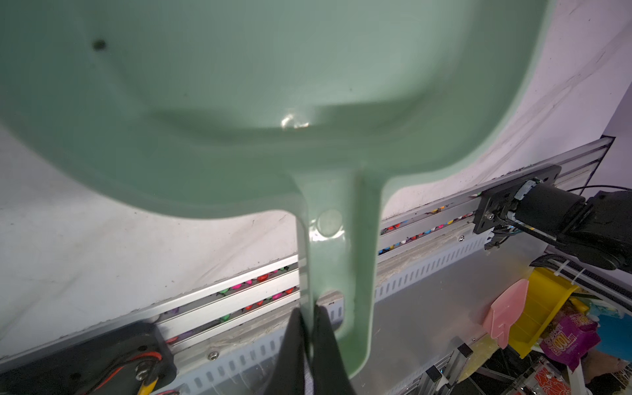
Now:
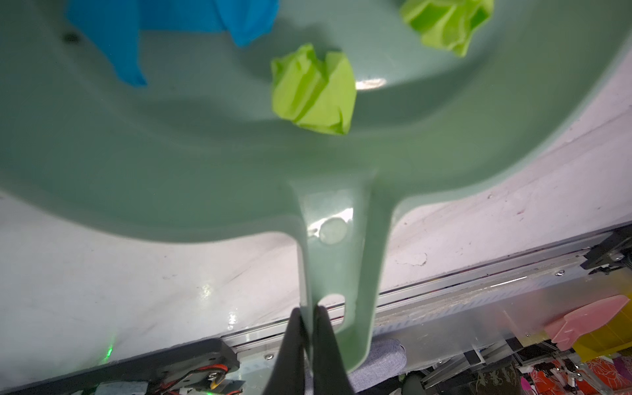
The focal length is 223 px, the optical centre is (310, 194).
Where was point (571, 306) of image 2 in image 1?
[491, 293]
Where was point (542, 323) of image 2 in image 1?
[479, 320]
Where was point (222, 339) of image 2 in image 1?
[157, 323]
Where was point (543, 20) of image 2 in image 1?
out of view
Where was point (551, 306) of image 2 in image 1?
[475, 291]
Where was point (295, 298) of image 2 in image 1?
[237, 246]
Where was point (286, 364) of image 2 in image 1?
on the gripper
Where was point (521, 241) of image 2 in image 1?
[417, 192]
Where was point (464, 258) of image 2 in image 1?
hidden
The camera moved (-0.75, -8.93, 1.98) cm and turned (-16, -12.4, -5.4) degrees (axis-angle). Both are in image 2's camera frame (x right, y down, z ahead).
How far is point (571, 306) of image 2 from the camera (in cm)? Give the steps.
Match in image 1: (491, 293)
Lens distortion: small, but non-square pixels can throw off triangulation
Depth by eye ≈ 45.3 cm
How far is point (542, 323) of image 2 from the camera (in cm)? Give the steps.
Match in image 1: (479, 320)
Lens distortion: small, but non-square pixels can throw off triangulation
Depth by eye ≈ 52.0 cm
